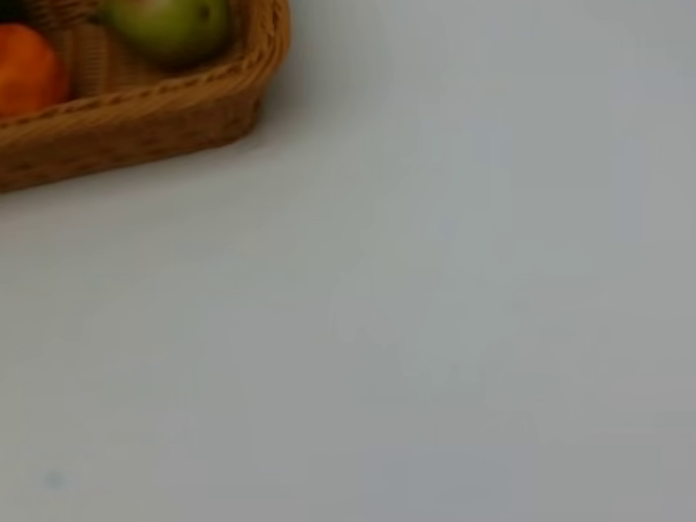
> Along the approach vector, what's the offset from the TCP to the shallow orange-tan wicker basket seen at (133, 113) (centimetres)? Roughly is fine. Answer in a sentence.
In the gripper's forward direction, the gap from the tips to the shallow orange-tan wicker basket seen at (133, 113) measures 38 cm.
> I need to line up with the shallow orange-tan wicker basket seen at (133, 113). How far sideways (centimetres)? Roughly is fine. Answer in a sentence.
Taken left-right from the claw, the shallow orange-tan wicker basket seen at (133, 113) is located 9 cm left.
